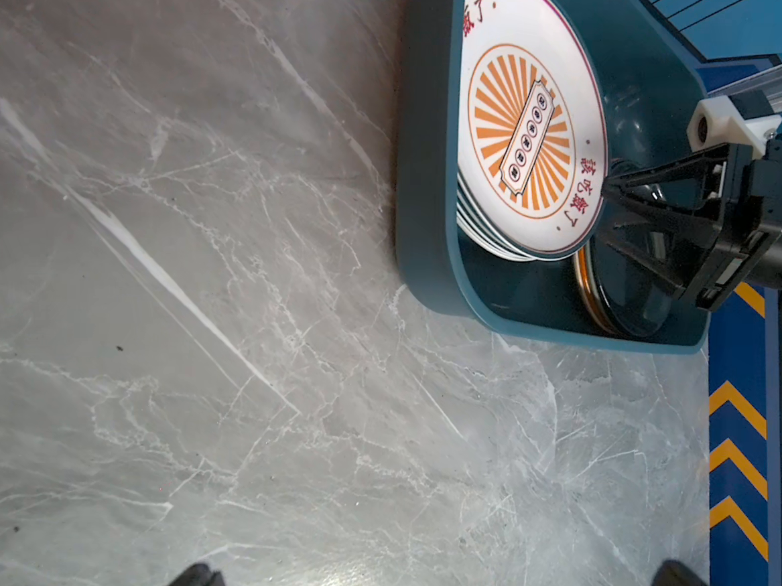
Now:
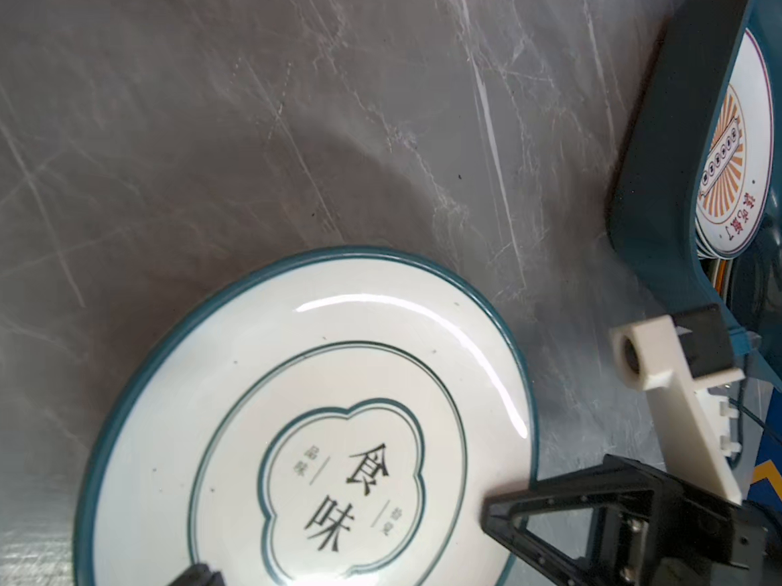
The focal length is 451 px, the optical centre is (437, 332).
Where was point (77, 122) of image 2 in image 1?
out of view
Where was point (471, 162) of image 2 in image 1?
[134, 320]
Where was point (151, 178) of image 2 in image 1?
out of view
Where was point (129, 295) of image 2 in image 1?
out of view
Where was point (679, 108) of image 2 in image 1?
[425, 121]
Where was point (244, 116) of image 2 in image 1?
out of view
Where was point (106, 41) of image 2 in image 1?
out of view
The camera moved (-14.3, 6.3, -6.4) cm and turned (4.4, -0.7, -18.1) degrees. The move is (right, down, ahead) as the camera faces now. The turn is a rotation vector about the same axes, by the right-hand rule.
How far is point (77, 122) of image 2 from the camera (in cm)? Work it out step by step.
In image 1: out of view, so can't triangulate
Depth ≈ 15.4 cm
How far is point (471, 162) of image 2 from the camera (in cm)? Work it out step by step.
In image 1: (134, 320)
Lens distortion: small, but non-square pixels can throw off triangulation
Depth ≈ 26.3 cm
